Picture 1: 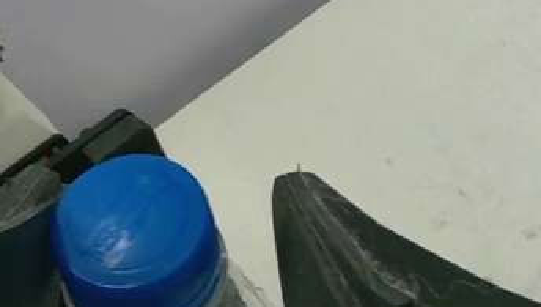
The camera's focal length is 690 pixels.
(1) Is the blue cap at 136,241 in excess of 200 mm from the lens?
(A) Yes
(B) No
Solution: B
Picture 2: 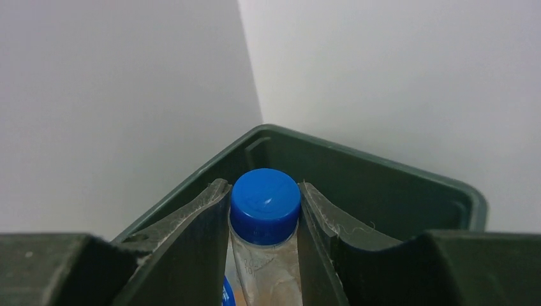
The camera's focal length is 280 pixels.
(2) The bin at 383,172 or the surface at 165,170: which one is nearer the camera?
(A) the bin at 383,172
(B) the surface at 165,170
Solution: A
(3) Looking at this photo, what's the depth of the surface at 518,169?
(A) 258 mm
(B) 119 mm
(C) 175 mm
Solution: A
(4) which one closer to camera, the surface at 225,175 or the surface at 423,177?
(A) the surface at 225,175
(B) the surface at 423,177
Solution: B
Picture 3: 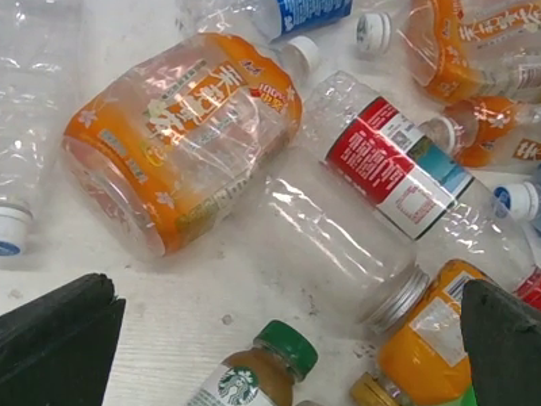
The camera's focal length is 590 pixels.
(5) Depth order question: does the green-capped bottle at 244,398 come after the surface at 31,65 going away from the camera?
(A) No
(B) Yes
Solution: A
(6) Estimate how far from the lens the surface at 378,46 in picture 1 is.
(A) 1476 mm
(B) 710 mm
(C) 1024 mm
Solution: B
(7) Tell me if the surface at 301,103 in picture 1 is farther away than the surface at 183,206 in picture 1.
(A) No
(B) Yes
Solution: B
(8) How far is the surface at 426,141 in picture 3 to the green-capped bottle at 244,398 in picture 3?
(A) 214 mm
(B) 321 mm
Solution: A
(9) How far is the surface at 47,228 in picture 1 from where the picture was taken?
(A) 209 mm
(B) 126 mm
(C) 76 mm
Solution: B
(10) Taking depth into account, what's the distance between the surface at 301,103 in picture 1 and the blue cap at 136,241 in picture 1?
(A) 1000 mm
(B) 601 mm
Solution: B
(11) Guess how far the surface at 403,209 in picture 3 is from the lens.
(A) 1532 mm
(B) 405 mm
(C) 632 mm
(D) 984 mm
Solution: B
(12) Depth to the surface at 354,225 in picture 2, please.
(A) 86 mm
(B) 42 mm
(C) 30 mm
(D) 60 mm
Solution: A
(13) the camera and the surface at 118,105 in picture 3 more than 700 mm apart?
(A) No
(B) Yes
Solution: A
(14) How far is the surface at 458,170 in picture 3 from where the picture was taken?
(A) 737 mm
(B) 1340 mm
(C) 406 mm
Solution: C
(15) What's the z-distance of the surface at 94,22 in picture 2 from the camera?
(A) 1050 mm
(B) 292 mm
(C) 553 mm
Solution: B
